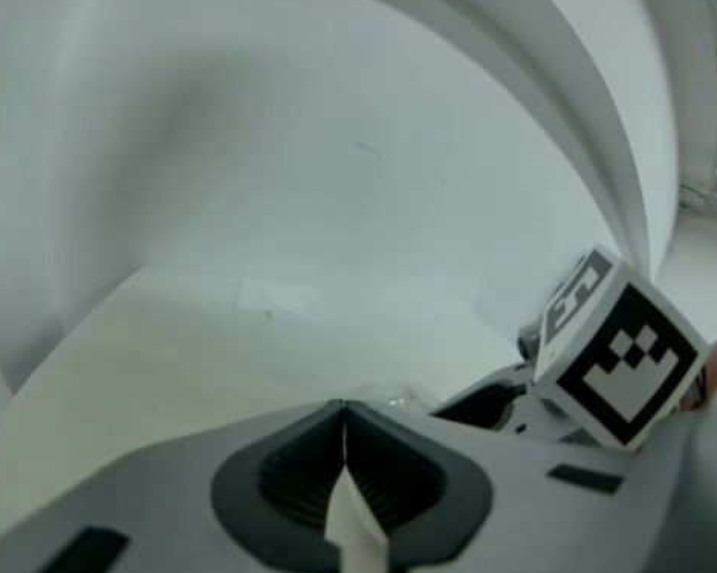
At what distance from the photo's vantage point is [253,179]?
12.55 inches

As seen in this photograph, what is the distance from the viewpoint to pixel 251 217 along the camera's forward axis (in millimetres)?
342

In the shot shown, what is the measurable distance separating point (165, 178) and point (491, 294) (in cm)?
79.6

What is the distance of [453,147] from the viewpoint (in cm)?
40.3

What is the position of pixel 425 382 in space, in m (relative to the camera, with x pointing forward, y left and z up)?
(0.292, -0.091, -0.130)

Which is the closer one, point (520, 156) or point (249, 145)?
point (249, 145)

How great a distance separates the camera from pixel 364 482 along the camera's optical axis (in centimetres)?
7.8

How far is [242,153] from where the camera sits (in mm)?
297

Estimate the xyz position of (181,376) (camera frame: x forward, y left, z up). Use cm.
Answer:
(17.6, 16.7, -8.6)

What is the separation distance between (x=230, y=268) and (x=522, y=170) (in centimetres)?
69.7

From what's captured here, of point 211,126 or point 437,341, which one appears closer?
point 211,126

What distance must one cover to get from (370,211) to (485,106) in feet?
1.15

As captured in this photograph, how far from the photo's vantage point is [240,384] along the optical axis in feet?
0.65

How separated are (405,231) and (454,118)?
250 mm

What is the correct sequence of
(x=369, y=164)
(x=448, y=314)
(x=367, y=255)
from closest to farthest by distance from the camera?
1. (x=369, y=164)
2. (x=367, y=255)
3. (x=448, y=314)

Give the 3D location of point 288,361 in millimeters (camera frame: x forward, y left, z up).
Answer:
(252, 81, -87)

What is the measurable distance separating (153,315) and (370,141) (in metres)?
0.41

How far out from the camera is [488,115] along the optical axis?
1.295 ft

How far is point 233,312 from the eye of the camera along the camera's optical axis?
29.1 centimetres

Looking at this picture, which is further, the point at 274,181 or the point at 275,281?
the point at 275,281

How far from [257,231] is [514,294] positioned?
758 millimetres

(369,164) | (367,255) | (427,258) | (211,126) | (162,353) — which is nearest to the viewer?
(162,353)

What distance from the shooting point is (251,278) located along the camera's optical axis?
381mm
